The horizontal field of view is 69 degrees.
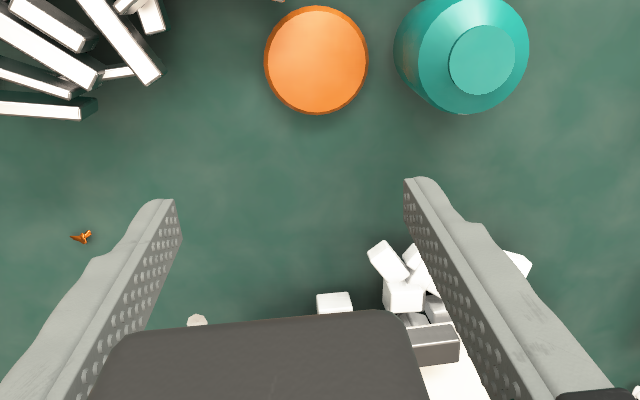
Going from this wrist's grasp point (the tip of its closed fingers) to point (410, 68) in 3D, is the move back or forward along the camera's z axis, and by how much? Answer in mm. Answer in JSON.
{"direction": "forward", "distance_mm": 89}

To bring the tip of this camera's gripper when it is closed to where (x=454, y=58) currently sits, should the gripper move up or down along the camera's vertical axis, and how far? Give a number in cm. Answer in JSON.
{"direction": "up", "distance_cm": 7.5}

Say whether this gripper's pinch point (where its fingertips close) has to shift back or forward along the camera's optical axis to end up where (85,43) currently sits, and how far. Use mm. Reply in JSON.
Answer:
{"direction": "forward", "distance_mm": 75}

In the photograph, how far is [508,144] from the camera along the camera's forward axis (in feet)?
1.097

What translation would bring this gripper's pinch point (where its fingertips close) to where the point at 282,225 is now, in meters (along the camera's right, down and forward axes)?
(-0.018, 0.016, 0.181)

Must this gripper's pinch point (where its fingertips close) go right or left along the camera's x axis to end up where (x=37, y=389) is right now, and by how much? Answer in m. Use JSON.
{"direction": "left", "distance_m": 0.041}

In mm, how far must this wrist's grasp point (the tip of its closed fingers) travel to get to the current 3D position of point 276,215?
179

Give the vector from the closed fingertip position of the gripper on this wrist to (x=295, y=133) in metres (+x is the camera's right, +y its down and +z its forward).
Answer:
(-0.007, -0.049, 0.153)

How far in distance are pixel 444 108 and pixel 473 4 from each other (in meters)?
0.054

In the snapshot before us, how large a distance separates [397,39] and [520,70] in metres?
0.078

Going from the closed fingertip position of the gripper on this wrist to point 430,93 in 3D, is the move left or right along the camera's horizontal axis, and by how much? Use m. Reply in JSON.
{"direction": "right", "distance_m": 0.070}

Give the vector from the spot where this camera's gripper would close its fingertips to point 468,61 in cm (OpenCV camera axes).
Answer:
(8.6, -7.4, 6.7)

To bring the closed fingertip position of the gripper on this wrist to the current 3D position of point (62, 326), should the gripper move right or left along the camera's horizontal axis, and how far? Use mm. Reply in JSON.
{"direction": "left", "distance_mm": 46}

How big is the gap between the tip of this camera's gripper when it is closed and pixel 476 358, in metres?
0.086

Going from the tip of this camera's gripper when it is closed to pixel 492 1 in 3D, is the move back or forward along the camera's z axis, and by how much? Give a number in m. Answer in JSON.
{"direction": "forward", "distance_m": 0.067}

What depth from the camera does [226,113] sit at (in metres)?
0.313

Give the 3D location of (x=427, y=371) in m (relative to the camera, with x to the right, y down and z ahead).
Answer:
(0.078, 0.124, 0.336)

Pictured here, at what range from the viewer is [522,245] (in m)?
0.369

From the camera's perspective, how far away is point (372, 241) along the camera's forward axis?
35.9 cm

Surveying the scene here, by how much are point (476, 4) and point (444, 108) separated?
0.177 feet
